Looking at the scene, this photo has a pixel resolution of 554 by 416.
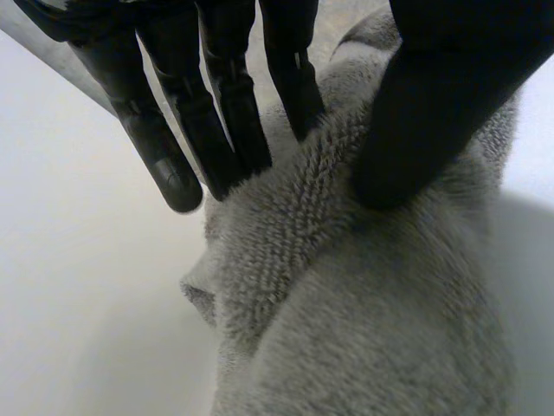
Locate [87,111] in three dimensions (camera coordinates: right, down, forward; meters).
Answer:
(-0.224, -0.117, 0.398)

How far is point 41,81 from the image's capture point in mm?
380

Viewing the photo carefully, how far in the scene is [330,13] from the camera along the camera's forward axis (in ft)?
1.412

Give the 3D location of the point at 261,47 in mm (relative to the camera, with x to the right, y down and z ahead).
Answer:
(-21, -212, 438)

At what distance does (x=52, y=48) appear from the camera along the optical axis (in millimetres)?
418

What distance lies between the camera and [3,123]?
29.1 centimetres

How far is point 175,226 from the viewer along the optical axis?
1.072 ft

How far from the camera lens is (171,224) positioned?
32.6cm

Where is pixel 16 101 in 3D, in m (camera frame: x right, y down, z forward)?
(-0.251, -0.105, 0.323)

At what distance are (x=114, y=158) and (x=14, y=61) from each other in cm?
16.4

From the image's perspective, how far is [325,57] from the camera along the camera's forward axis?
1.465 feet

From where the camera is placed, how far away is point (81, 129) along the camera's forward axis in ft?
1.172

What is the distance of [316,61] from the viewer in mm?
449
